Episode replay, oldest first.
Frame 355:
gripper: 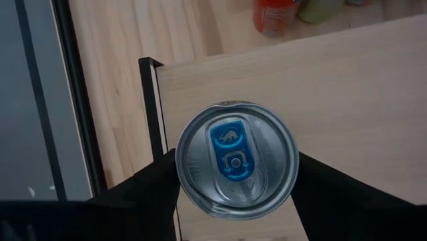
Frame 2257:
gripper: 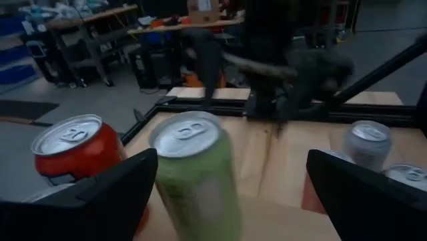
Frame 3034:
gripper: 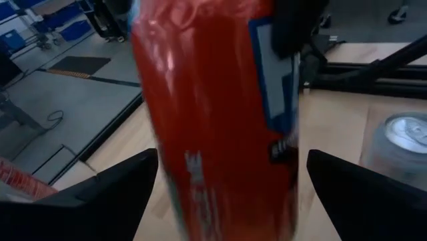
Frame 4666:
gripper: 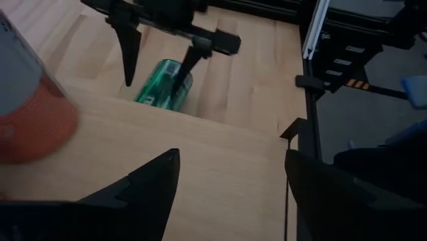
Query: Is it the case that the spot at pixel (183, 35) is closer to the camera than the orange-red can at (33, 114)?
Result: no
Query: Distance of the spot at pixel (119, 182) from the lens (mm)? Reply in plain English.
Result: 70 mm from the camera.
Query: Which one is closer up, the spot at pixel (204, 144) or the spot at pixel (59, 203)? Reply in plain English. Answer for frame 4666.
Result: The spot at pixel (59, 203), by the look of it.
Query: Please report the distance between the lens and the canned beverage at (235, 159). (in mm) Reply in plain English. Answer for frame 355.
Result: The depth is 86 mm.
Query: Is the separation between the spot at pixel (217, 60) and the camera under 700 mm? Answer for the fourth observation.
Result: yes
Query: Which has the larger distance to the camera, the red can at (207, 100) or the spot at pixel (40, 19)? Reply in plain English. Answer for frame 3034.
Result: The farther one is the spot at pixel (40, 19).
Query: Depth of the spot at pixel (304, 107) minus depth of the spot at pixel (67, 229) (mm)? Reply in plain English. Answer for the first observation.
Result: 168 mm more distance.
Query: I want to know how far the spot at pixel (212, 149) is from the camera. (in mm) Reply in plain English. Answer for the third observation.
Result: About 79 mm.
